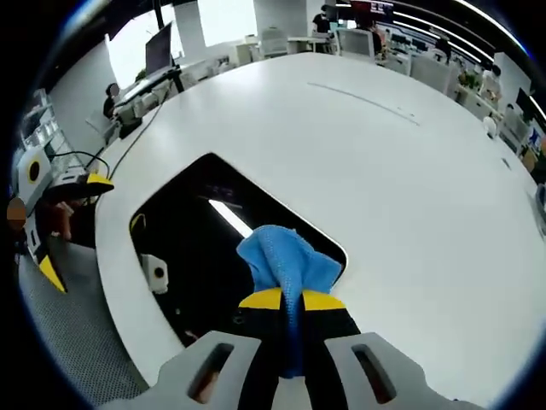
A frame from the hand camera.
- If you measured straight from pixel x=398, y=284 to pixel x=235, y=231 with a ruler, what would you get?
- 15.5 centimeters.
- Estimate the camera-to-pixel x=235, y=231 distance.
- 16.0 centimeters.
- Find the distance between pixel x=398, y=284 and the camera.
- 12.3 centimeters.
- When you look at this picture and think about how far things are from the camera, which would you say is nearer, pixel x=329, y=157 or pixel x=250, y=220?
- Pixel x=250, y=220.
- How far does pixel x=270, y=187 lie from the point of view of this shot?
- 19.0 centimeters.
